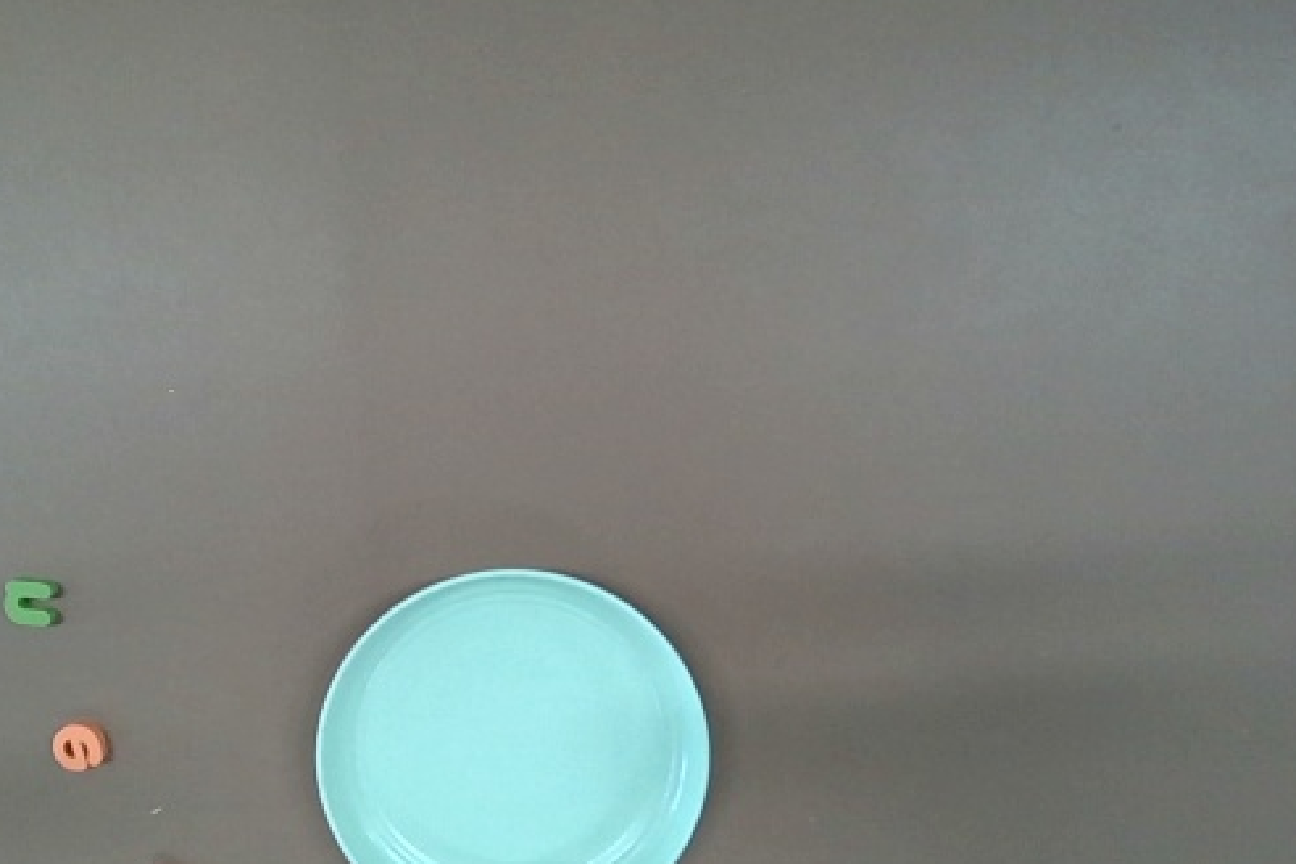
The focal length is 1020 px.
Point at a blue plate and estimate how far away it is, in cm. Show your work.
Position in the image: (512, 736)
Edge pixels: (317, 756), (707, 756)
Size in pixels = 707 - 317 = 390 px
Real size ~ 19.8 cm
Depth = focal length * real size / size in pixels = 1020 * 19.8 / 390 = 51.8 cm
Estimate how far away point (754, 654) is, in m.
0.530
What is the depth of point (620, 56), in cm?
48.6
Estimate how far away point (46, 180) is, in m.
0.499
